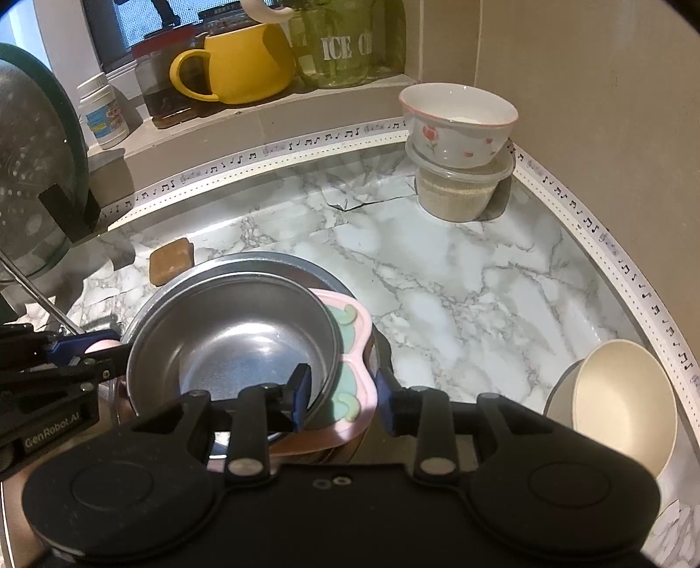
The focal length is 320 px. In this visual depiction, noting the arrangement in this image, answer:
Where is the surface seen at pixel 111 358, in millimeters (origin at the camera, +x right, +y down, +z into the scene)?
(-134, 36, 150)

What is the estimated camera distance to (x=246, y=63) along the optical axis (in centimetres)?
23.8

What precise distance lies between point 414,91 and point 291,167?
15.5 centimetres

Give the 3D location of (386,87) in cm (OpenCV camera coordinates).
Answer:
(4.6, -22.5, 29.6)

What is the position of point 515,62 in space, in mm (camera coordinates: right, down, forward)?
(177, -241, 234)

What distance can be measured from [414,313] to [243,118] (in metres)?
0.252

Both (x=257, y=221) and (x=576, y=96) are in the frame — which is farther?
(x=257, y=221)

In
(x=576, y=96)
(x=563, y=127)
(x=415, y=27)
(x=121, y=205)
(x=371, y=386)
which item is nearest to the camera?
(x=371, y=386)

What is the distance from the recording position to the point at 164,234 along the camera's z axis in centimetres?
33.4

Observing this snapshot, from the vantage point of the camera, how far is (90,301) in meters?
0.306

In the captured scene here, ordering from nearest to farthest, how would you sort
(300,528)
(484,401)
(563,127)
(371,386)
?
(300,528) → (484,401) → (371,386) → (563,127)

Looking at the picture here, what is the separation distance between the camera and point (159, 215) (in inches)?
12.31

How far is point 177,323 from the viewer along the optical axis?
18.1 centimetres

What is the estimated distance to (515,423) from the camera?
7.2cm

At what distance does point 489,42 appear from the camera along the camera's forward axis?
0.250 metres

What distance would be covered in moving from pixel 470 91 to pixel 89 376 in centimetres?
39.7

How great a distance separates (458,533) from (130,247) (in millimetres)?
410

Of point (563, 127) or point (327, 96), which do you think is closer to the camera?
point (563, 127)

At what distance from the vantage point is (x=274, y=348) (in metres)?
0.188

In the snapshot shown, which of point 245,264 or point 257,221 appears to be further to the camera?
point 257,221

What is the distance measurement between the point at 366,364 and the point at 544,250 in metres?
0.251

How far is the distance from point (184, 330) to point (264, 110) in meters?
0.230

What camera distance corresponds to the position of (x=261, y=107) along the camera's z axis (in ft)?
0.916
